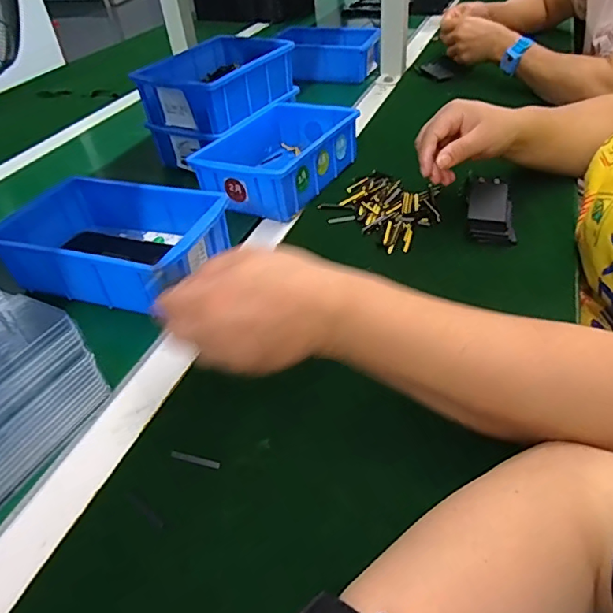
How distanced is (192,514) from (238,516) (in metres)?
0.03

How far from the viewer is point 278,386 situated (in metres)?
0.39

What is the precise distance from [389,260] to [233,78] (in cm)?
31.0

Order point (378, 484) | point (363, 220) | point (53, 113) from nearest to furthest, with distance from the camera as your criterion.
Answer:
1. point (378, 484)
2. point (363, 220)
3. point (53, 113)

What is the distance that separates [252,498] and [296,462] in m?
0.04

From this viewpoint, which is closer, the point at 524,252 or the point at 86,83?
the point at 524,252

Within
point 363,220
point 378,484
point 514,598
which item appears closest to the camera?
point 514,598

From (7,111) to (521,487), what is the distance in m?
1.06

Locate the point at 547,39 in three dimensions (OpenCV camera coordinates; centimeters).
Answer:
(56.4, -62.2, 117.3)

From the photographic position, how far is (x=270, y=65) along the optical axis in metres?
0.68

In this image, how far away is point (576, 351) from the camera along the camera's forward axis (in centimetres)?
26.7

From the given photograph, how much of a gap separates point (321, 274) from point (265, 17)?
133.6 centimetres

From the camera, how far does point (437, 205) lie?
57.0 cm

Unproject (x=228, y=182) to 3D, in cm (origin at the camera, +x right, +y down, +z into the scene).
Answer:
(-8.8, -14.0, 57.7)

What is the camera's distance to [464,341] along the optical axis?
0.28 m

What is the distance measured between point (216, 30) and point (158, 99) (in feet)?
3.16

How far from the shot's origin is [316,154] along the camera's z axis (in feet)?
1.91

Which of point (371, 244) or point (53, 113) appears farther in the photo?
point (53, 113)

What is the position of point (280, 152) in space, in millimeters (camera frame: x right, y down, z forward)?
(-36, -213, 707)

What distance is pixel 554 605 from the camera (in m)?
0.22

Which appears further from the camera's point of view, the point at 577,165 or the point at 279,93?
the point at 279,93

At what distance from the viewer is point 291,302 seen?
303mm

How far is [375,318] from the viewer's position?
0.30 meters
